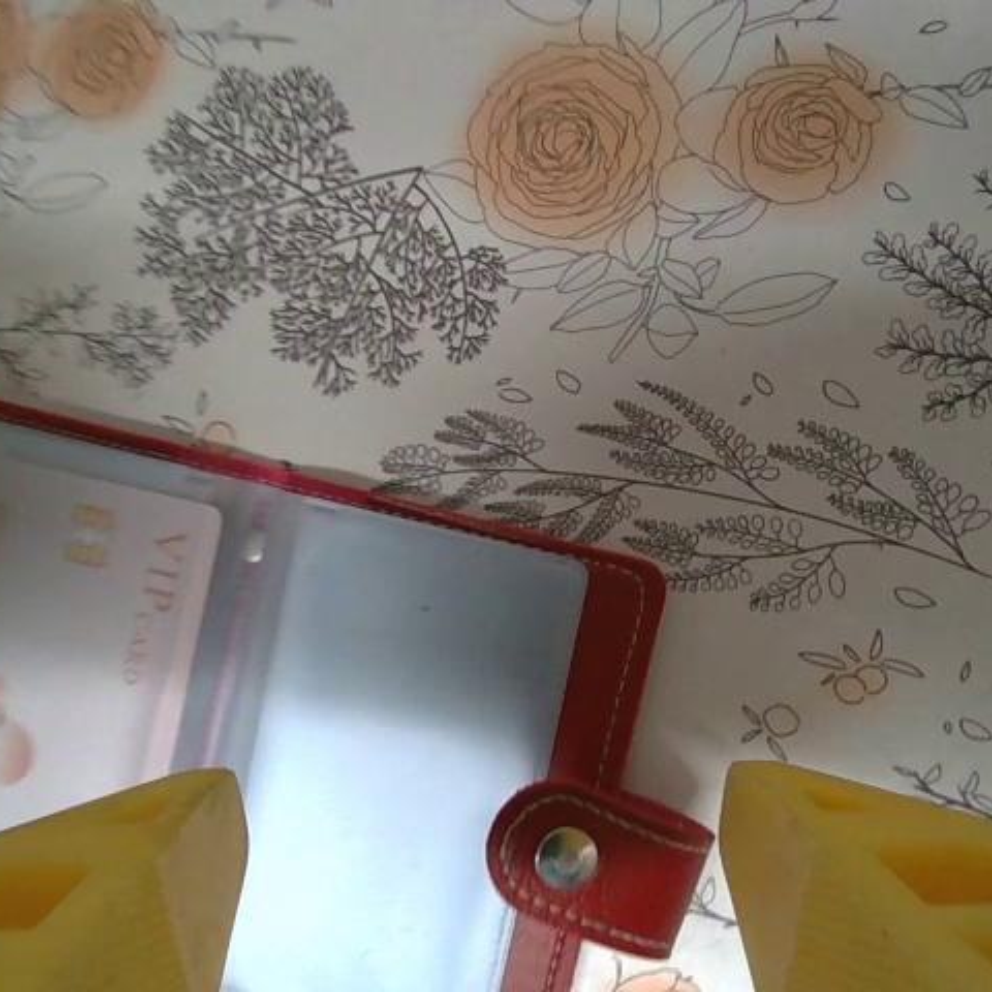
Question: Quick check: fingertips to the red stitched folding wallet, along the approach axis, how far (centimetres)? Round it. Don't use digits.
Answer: Seven centimetres.

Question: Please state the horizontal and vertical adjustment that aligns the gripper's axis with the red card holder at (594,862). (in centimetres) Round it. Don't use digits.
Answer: Right two centimetres; down three centimetres.

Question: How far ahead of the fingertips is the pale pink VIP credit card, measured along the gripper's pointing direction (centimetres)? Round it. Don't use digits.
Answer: Seven centimetres.

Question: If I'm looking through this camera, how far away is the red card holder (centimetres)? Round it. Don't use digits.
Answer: Twelve centimetres.

